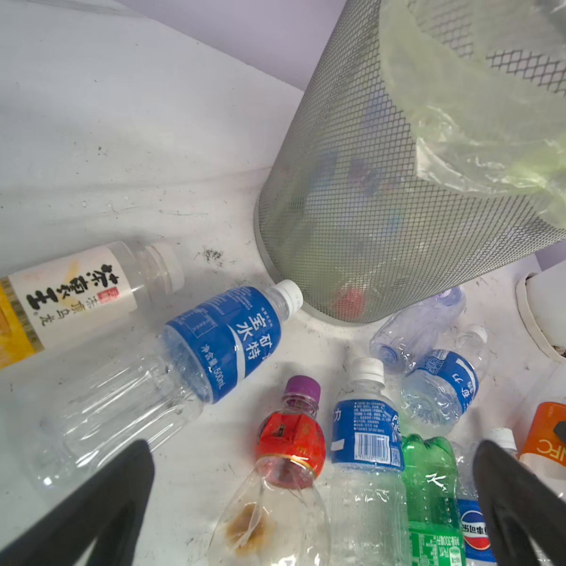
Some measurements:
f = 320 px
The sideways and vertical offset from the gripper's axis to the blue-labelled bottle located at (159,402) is 118 mm left and 103 mm down.
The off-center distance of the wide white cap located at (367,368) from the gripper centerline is 53 mm right.
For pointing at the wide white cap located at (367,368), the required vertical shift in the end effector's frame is down.
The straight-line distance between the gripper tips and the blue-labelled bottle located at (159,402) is 197 mm.
